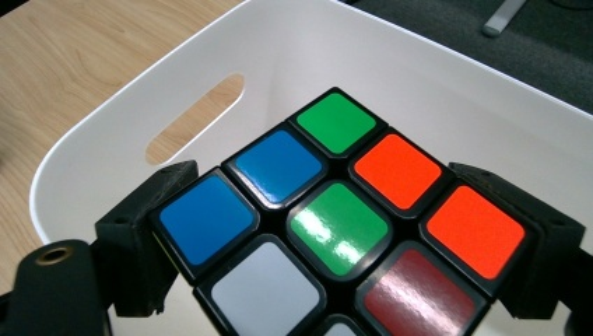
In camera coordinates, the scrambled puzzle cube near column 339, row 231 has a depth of 7 cm.
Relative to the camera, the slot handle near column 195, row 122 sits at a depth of 32 cm.
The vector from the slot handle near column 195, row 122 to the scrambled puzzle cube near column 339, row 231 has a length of 29 cm.
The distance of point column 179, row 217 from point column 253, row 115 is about 18 cm.
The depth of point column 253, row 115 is 24 cm.
